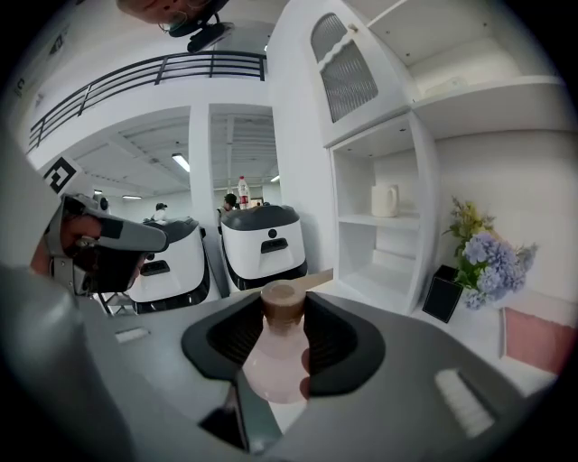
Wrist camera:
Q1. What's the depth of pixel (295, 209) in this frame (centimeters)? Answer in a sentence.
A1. The depth of pixel (295, 209) is 130 centimeters.

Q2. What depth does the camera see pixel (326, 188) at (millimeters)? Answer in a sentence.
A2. Pixel (326, 188) appears at a camera distance of 836 millimeters.

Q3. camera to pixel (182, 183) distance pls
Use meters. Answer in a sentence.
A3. Along the camera's viewing axis, pixel (182, 183) is 4.01 meters out.

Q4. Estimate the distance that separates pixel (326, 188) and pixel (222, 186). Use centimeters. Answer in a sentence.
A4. The straight-line distance between pixel (326, 188) and pixel (222, 186) is 497 centimeters.

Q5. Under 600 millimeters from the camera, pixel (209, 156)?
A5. no

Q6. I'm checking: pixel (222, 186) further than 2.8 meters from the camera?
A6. yes

